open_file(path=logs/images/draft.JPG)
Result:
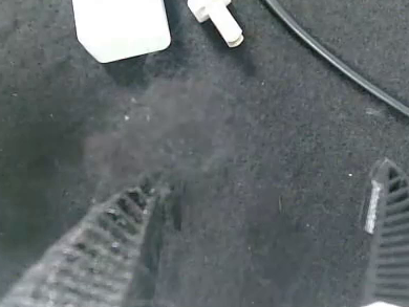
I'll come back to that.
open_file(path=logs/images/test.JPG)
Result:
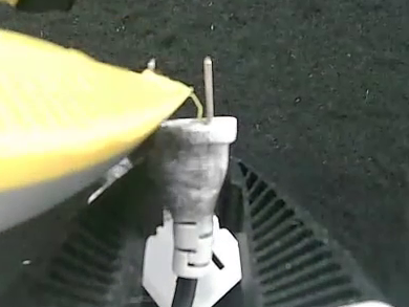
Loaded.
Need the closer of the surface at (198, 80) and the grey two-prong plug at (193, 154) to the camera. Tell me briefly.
I'd say the grey two-prong plug at (193, 154).
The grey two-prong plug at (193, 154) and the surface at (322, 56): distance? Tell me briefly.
Roughly 10.0 cm.
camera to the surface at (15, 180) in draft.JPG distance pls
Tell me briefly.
18.1 cm or so.
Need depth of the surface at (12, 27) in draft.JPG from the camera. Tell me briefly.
18.8 cm or so.
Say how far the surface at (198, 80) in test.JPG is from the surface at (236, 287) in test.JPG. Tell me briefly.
It comes to 7.6 cm.
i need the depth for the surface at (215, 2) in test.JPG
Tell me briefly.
It's roughly 18.7 cm from the lens.
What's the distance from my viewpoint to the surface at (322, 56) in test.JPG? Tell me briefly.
I'd say 19.0 cm.
